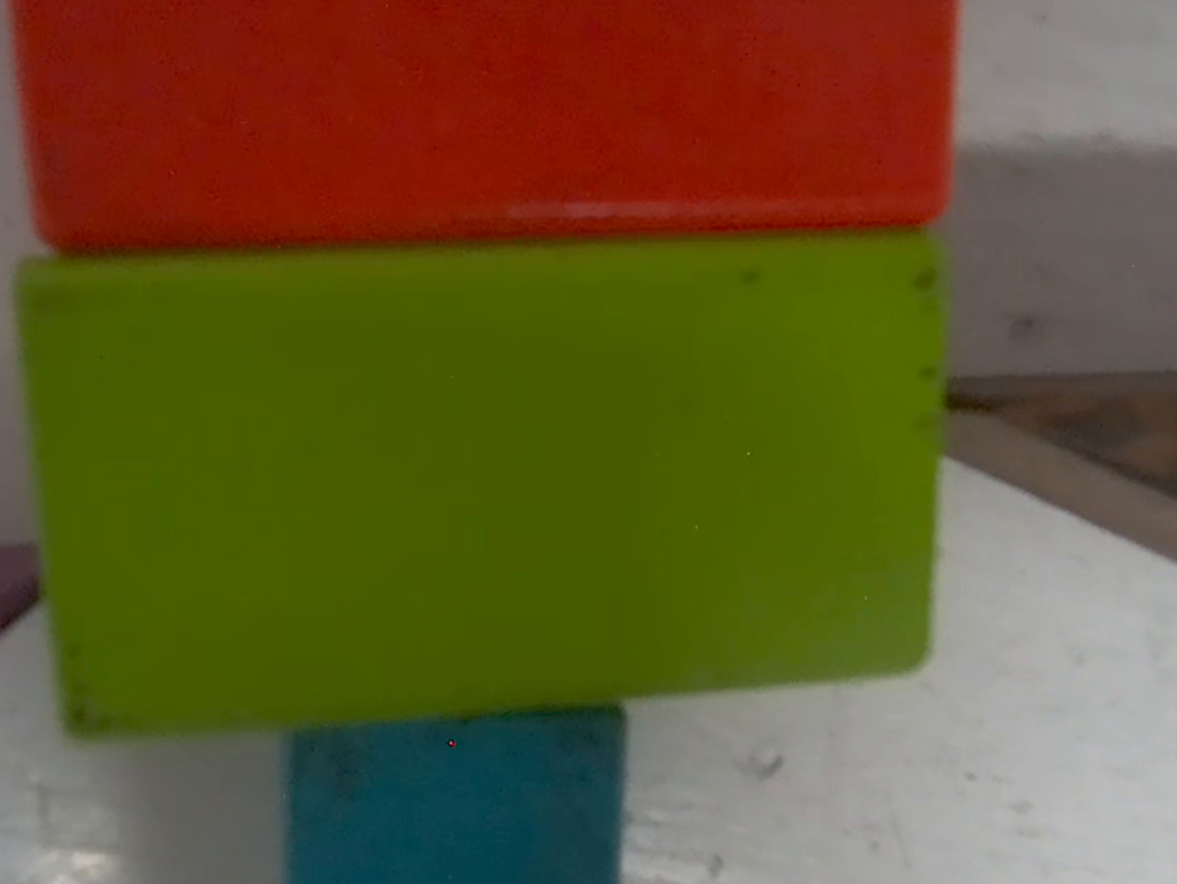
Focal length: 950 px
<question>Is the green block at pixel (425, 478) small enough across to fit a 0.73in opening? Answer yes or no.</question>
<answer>no</answer>
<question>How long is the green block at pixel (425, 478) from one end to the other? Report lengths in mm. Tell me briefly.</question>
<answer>Physically, the green block at pixel (425, 478) is about 60mm in length.</answer>
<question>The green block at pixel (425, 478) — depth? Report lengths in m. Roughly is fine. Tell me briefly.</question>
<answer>The green block at pixel (425, 478) lies at roughly 0.06m from the camera.</answer>
